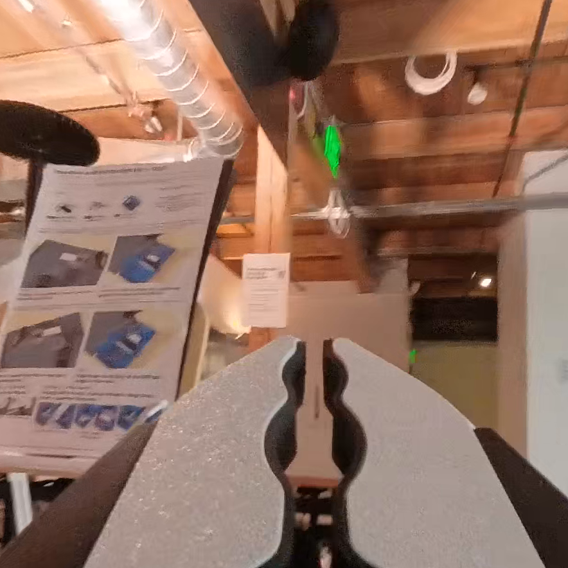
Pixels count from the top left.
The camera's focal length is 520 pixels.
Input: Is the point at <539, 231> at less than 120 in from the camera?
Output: nope
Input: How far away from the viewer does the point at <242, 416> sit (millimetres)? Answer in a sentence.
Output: In camera coordinates, the point at <242, 416> has a depth of 95 mm.
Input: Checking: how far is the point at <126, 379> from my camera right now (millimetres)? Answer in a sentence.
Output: Seen from the camera, the point at <126, 379> lies at a depth of 621 mm.
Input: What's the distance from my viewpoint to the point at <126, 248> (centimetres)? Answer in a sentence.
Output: In camera coordinates, the point at <126, 248> has a depth of 73.2 cm.
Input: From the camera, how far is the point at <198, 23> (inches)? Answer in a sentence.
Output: The point at <198, 23> lies at roughly 139.8 in from the camera.
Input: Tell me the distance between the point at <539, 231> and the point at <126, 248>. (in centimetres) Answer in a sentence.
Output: The point at <539, 231> and the point at <126, 248> are 461.7 cm apart.
